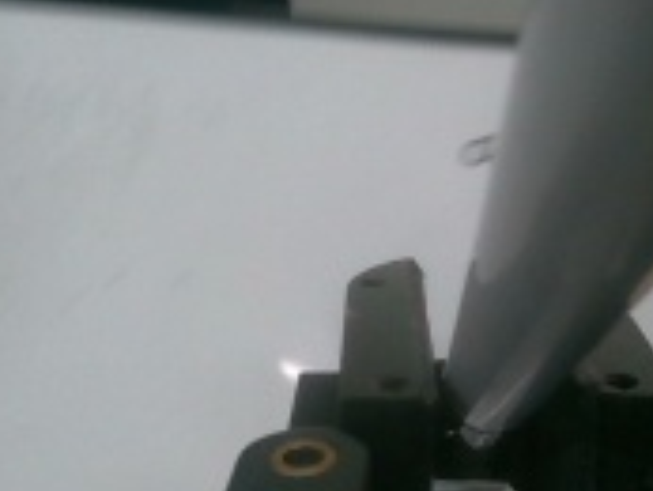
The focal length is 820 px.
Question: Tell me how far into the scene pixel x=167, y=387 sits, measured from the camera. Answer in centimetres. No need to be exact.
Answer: Approximately 15 centimetres.

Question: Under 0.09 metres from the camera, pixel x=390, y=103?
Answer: No.

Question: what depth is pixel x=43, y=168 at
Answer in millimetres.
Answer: About 189 millimetres.

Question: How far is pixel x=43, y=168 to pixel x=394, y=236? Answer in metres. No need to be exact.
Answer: Approximately 0.09 metres.

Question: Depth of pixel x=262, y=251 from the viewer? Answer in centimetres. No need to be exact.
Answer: Approximately 15 centimetres.

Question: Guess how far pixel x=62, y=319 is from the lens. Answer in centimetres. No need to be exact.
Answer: That's 17 centimetres.

